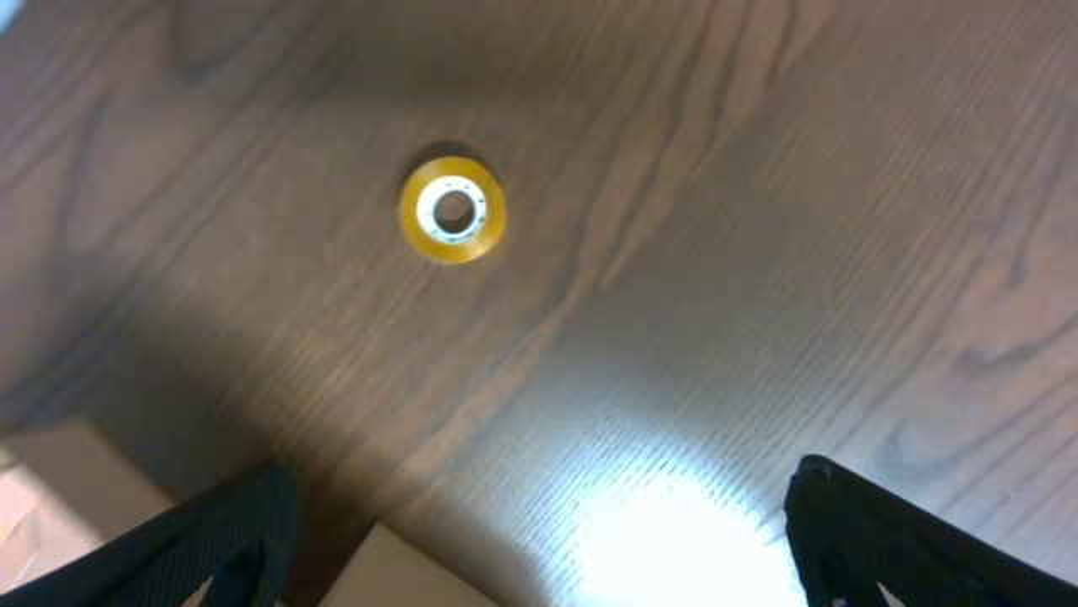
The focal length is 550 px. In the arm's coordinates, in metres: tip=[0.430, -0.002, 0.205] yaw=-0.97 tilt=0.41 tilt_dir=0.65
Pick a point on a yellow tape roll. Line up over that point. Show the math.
Yellow tape roll: pixel (450, 174)
Where the gripper would land: (542, 354)
Error right in the picture ≈ -0.049 m
Error up in the picture ≈ 0.097 m
Picture right, in the arm's axes = (cos(yaw), sin(yaw)) = (cos(-0.97), sin(-0.97)) = (0.565, -0.825)
Picture up, in the arm's axes = (-sin(yaw), cos(yaw)) = (0.825, 0.565)
Move = error right × picture right + error up × picture up = -0.049 × (0.565, -0.825) + 0.097 × (0.825, 0.565) = (0.052, 0.095) m
New position = tip + move = (0.430, -0.002) + (0.052, 0.095) = (0.482, 0.093) m
Distance to move = √(0.052² + 0.095²) = 0.108 m
Lined up before moving (within 0.02 m)? 0.108 ≥ 0.02, so no
